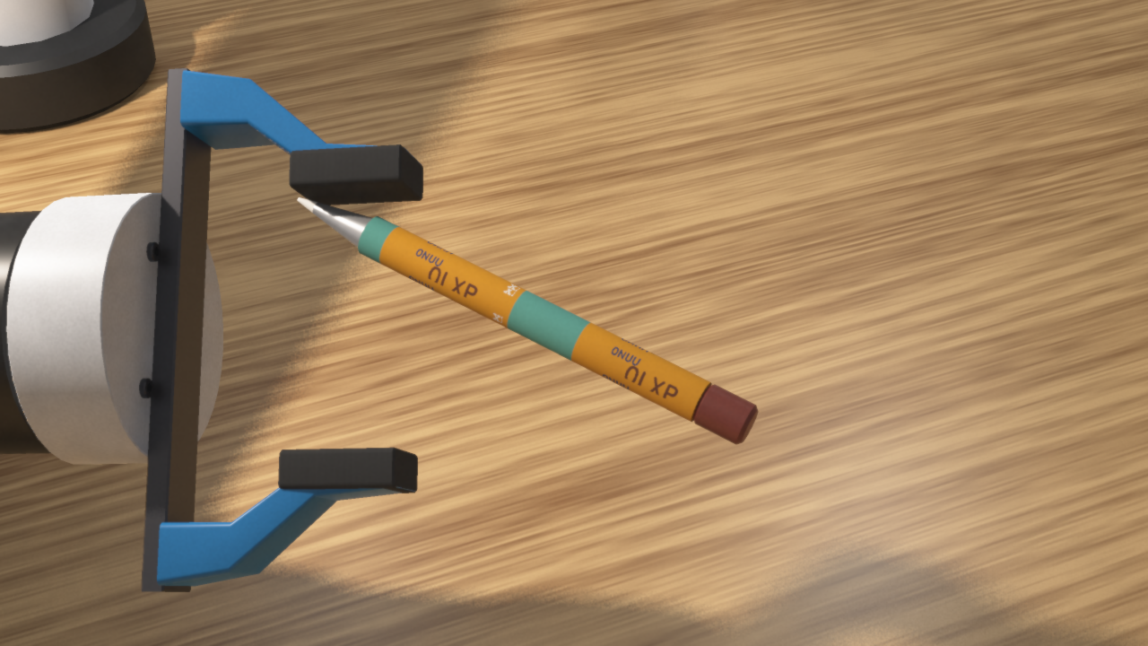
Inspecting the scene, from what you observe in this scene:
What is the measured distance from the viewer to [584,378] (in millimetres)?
555

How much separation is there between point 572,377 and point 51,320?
0.797ft

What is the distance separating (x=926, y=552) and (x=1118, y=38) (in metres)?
0.40

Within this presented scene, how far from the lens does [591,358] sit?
351 millimetres

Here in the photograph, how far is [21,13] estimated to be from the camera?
2.286 ft

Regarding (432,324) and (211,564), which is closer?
(211,564)

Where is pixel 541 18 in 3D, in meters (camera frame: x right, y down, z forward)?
(-0.018, -0.164, 0.801)

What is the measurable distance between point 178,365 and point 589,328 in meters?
0.10

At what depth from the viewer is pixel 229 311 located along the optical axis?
0.59 meters

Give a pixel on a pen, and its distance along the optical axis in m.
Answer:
(544, 323), 0.353 m

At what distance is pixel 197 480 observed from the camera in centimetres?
51.3

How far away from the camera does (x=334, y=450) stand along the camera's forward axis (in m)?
0.35

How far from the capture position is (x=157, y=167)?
0.68m

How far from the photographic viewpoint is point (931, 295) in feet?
1.95

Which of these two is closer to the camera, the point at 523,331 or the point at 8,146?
the point at 523,331

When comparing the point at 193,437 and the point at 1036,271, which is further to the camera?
the point at 1036,271

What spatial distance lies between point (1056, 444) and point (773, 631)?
0.450ft

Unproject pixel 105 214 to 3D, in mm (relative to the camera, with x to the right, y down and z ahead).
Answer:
(-113, -26, 358)
